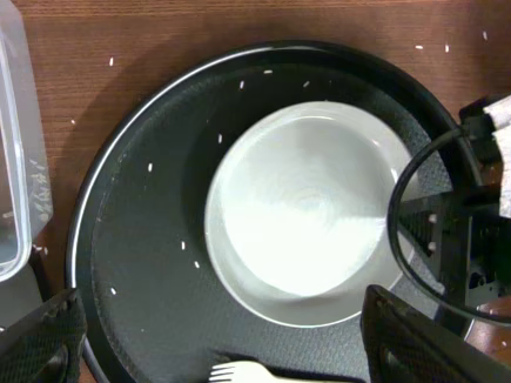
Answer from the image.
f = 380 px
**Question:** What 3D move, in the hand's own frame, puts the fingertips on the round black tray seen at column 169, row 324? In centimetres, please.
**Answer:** left 4.7, down 18.2, forward 15.9

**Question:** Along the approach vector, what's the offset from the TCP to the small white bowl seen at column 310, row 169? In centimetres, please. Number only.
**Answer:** 22.3

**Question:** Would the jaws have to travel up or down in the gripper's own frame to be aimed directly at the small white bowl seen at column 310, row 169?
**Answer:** down

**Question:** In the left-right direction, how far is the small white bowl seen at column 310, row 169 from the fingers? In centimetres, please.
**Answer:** right 7.2

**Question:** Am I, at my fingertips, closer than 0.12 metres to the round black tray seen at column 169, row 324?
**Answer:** No

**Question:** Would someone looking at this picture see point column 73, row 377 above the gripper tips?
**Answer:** No

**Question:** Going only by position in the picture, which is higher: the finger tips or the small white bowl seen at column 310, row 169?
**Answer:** The small white bowl seen at column 310, row 169

